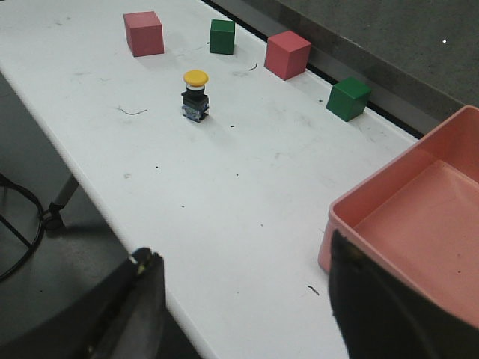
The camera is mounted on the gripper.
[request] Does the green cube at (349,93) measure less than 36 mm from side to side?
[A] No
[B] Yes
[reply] [A] No
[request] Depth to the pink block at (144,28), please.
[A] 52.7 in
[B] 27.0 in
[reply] [B] 27.0 in
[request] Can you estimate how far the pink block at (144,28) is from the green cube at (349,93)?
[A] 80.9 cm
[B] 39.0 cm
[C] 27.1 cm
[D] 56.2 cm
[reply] [B] 39.0 cm
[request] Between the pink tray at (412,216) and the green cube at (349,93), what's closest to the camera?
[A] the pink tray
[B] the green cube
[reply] [A] the pink tray
